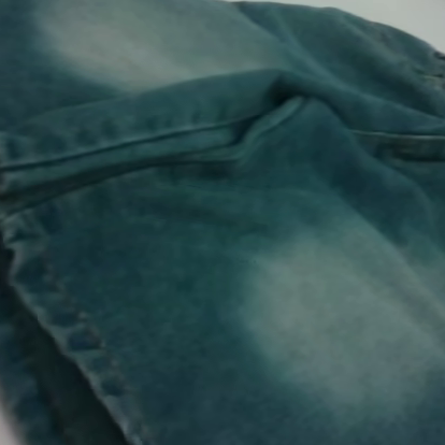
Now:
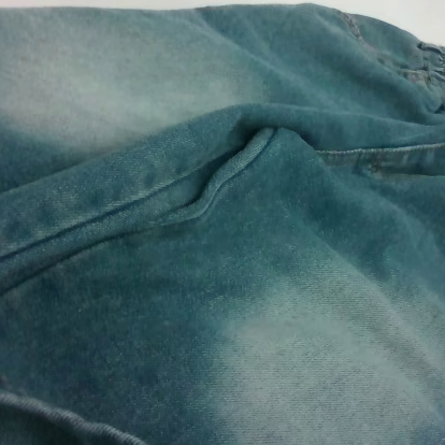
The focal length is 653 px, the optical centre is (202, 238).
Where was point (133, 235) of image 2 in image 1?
[178, 166]
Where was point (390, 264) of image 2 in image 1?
[408, 232]
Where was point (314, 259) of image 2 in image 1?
[338, 217]
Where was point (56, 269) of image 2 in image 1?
[110, 181]
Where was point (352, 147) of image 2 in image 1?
[375, 129]
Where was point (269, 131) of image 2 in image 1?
[301, 98]
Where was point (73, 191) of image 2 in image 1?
[132, 113]
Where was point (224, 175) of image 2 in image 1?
[259, 128]
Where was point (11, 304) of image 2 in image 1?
[69, 204]
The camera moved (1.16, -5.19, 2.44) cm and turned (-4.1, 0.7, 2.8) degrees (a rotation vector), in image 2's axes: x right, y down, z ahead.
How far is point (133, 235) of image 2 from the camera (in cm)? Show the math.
In image 1: (178, 166)
Lens distortion: small
With the camera's turn undone = (178, 166) rotated by (4.1, -0.7, -2.8) degrees = (165, 120)
Shift in y = 120 - 235 = -115 px
Pixels from centre = 120 - 238 = -118 px
Depth = (focal length * move down - pixels from centre * move ahead) / shift = (653 * (-5.19) - (-118) * 2.44) / (-115) = (-3389.07 - (-287.92)) / (-115) = -3101.15 / (-115) = 27.0 cm
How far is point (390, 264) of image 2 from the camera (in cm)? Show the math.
In image 1: (408, 232)
Lens distortion: small
With the camera's turn undone = (408, 232) rotated by (4.1, -0.7, -2.8) degrees = (398, 175)
Shift in y = 175 - 264 = -89 px
Pixels from centre = 175 - 238 = -63 px
Depth = (focal length * move down - pixels from centre * move ahead) / shift = (653 * (-5.19) - (-63) * 2.44) / (-89) = (-3389.07 - (-153.72)) / (-89) = -3235.35 / (-89) = 36.4 cm
